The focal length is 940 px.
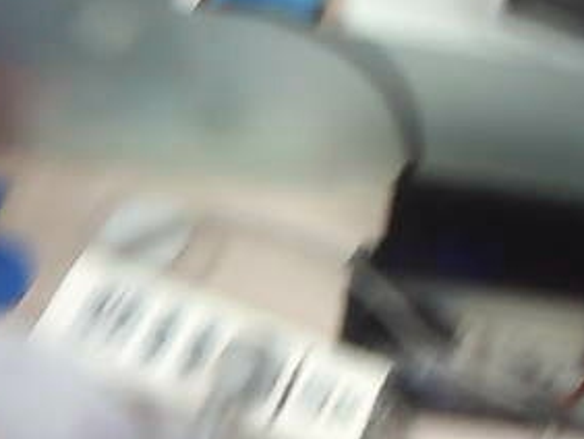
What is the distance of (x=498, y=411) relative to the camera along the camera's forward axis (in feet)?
1.901

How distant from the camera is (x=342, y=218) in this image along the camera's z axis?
656 millimetres

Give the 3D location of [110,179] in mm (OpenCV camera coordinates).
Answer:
(-121, -28, 672)

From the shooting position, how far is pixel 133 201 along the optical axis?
2.149ft

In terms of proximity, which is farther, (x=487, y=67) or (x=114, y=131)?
(x=114, y=131)

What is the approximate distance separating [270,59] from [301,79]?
2.3 cm

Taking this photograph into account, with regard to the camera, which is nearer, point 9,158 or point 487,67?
point 487,67

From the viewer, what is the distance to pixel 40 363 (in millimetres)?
552

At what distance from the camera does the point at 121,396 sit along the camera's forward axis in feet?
1.809

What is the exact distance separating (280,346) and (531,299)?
190mm

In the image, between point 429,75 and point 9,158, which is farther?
point 9,158

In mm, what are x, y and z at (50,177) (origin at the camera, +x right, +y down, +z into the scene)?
(-160, -29, 673)

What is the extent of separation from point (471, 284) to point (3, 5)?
1.097ft

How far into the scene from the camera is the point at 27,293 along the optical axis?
0.624 metres

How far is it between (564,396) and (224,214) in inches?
10.12

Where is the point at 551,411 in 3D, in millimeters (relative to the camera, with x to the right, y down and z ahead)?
(163, 122, 582)

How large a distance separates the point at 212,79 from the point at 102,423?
0.684 feet

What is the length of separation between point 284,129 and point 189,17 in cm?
10.6

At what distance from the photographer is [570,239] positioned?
0.584m

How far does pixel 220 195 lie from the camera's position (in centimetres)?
66.4

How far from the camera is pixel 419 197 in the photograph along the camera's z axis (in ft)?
1.890
